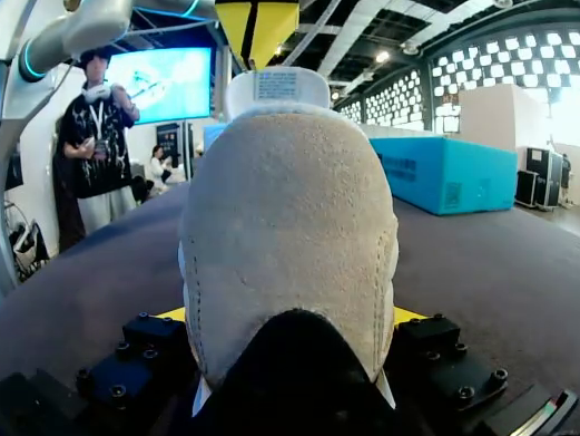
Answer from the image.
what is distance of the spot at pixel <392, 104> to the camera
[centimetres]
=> Looks like 621.3 cm.
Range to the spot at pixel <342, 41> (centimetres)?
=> About 476.5 cm from the camera.
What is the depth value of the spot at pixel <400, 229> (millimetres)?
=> Maybe 315 mm.
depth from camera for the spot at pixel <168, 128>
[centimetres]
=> Its depth is about 405.7 cm.
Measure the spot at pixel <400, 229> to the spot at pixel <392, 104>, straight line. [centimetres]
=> Roughly 753.4 cm in a straight line.
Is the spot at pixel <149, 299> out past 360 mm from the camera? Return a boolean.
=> False
